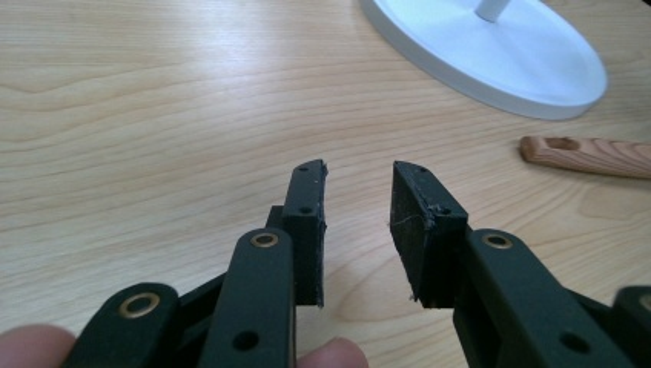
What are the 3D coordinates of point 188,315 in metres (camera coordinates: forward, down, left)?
(0.064, 0.025, 0.026)

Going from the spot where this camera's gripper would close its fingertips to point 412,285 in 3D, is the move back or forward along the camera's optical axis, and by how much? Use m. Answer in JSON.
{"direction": "back", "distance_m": 0.027}

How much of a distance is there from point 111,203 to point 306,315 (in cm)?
7.5

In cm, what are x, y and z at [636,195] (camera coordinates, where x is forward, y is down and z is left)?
(19.7, 0.7, -18.5)

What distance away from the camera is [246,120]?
5.82 inches

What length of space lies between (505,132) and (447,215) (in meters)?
0.152

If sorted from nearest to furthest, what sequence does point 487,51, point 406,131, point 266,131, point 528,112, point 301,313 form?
point 301,313 → point 266,131 → point 406,131 → point 528,112 → point 487,51

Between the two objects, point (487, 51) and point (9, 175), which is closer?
point (9, 175)

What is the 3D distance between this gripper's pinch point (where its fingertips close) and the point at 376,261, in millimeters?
32

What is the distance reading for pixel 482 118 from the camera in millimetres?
198

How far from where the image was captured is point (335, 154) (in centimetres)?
15.0

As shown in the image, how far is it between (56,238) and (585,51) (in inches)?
14.76

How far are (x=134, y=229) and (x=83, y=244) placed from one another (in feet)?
0.047

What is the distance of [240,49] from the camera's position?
174 mm

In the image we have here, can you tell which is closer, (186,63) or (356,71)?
(186,63)

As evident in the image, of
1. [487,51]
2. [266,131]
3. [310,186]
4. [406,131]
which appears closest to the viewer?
[310,186]

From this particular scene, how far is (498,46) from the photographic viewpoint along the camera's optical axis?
24.0 cm

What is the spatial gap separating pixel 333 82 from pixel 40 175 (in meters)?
0.132

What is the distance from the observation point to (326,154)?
0.489ft

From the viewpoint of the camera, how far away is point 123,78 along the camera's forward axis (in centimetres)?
14.3

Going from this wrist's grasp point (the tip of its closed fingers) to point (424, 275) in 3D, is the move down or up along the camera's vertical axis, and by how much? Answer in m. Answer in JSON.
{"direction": "down", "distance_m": 0.020}

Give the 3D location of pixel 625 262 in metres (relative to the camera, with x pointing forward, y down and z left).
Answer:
(0.161, 0.038, -0.146)

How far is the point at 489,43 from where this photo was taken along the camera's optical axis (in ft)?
0.784

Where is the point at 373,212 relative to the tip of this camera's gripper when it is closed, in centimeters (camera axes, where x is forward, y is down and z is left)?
(2.6, 1.0, -1.0)

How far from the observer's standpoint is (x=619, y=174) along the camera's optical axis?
0.191 meters

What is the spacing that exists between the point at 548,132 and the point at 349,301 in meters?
0.180
